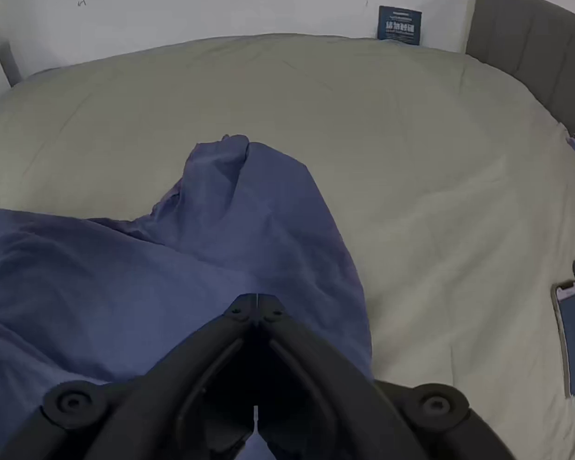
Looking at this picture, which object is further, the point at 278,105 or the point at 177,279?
the point at 278,105

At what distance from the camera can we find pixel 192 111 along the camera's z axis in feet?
1.309

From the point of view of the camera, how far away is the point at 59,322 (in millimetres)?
169

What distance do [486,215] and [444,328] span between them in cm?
15.8

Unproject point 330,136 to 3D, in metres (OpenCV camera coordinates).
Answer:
(0.064, -0.132, 0.357)

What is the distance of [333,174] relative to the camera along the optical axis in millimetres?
311

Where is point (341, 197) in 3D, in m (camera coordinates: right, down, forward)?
(0.061, -0.035, 0.291)

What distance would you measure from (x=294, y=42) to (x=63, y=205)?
2.451ft

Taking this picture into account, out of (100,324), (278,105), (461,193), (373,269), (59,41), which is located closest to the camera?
(100,324)

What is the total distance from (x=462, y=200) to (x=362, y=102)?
245 millimetres

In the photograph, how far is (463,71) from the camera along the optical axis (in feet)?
1.764

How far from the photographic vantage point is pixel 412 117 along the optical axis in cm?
38.8

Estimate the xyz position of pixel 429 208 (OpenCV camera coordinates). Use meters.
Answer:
(0.165, -0.019, 0.280)

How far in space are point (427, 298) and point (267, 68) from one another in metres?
0.548

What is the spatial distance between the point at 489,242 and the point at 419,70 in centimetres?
50.2

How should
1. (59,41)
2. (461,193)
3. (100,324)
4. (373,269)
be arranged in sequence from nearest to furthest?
(100,324)
(373,269)
(461,193)
(59,41)

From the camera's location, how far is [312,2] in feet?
2.227

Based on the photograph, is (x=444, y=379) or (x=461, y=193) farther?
(x=461, y=193)

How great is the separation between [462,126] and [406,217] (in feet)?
0.832

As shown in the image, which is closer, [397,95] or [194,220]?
[194,220]

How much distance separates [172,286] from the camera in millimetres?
192

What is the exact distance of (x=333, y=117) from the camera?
1.261 feet

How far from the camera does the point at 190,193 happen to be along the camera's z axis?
0.749 feet
